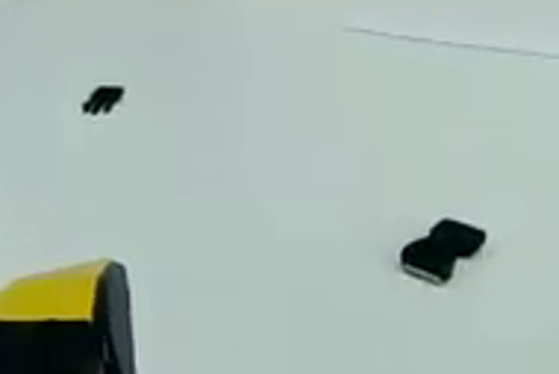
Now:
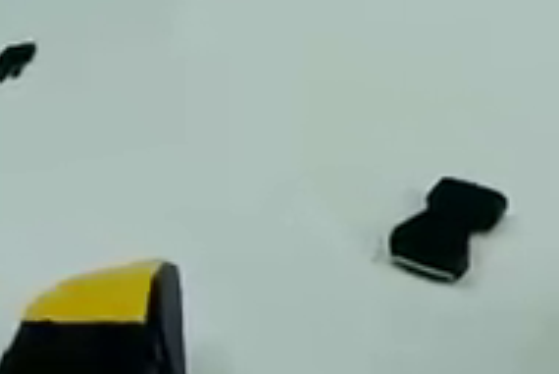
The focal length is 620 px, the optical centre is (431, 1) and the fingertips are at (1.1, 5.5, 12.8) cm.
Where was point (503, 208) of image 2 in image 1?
[482, 242]
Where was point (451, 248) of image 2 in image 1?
[443, 262]
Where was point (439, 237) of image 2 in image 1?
[435, 255]
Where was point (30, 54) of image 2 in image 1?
[119, 96]
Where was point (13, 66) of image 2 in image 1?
[104, 102]
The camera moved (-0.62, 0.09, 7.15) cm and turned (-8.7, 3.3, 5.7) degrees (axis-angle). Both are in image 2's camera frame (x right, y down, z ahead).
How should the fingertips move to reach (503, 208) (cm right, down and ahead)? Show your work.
Same point in image 1: (482, 242)
Lens distortion: too large to triangulate
Depth ≈ 15.5 cm
Right of the camera ≈ 1.9 cm
Down from the camera ≈ 5.4 cm
From the fingertips = (right, down, depth) - fingertips = (1.9, 5.4, 15.5) - (1.1, 5.5, 12.8) = (0.8, -0.1, 2.7) cm
If I closed now, would that point be between the fingertips? no
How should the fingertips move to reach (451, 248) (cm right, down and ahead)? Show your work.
Same point in image 1: (443, 262)
Lens distortion: too large to triangulate
Depth ≈ 14.1 cm
Right of the camera ≈ 0.5 cm
Down from the camera ≈ 6.0 cm
From the fingertips = (right, down, depth) - fingertips = (0.5, 6.0, 14.1) - (1.1, 5.5, 12.8) = (-0.6, 0.5, 1.3) cm
If I closed now, would that point be between the fingertips? maybe
